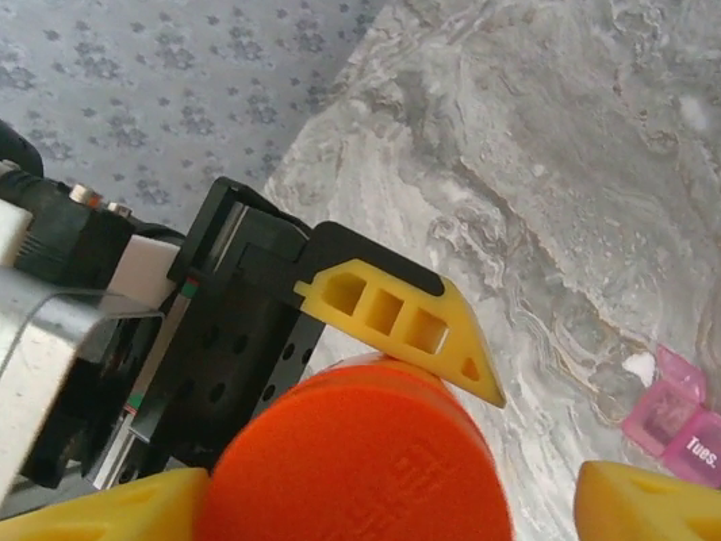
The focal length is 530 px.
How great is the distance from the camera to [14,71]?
0.600 meters

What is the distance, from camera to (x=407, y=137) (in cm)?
55.3

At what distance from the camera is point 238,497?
8.2 cm

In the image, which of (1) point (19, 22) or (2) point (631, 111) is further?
(1) point (19, 22)

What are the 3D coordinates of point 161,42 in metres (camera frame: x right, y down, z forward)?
(-0.235, -0.270, 0.647)

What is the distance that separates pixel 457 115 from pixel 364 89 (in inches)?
6.62

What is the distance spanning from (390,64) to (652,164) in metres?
0.351

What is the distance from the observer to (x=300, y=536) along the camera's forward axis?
80mm

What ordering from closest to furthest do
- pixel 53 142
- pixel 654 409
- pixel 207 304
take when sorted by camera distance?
pixel 207 304
pixel 654 409
pixel 53 142

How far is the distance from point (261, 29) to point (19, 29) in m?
0.262

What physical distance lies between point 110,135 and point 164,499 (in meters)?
0.691

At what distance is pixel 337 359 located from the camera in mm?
517

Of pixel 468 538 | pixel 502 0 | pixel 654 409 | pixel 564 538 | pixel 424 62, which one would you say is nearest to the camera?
pixel 468 538

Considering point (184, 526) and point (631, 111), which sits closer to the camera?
point (184, 526)

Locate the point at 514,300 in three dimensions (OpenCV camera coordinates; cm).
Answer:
(11.9, 2.4, 40.1)

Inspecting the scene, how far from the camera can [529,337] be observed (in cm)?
38.2

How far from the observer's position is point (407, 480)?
7.9 cm

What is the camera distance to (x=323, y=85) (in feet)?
2.507

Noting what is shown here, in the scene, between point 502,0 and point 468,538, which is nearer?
point 468,538

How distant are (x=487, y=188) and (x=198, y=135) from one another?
437 mm

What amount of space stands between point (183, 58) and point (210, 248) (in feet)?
1.943

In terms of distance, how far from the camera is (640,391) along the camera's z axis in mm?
317

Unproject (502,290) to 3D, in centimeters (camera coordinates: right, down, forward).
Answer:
(11.2, 1.6, 41.2)
